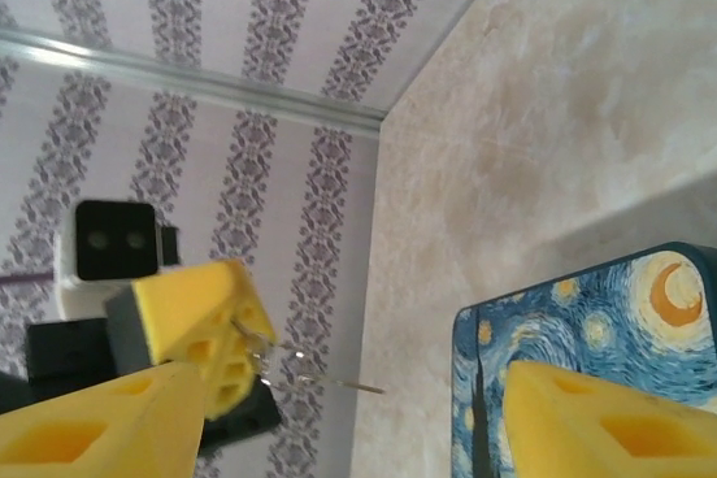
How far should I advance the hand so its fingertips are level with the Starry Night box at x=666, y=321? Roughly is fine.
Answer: Something like 6 cm.
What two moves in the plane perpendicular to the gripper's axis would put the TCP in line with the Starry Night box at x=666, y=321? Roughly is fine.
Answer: Shift 10 cm to the right and 4 cm down.
